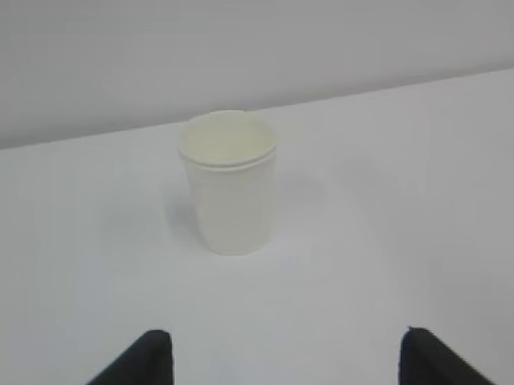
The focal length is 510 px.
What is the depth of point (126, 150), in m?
0.499
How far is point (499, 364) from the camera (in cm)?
29.1
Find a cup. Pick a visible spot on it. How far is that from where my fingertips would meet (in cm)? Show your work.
Where the fingertips would meet: pixel (286, 367), depth ≈ 12.0 cm
Cup: pixel (228, 182), depth ≈ 32.6 cm
Forward = object depth - fingertip depth = 32.6 - 12.0 = 20.6 cm
Right of the fingertips ≈ -3.3 cm
Down from the fingertips ≈ -6.4 cm
Straight-line distance = √(forward² + right² + down²) = √(20.6² + (-3.3)² + (-6.4)²) = 21.8 cm
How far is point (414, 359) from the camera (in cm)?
10.6
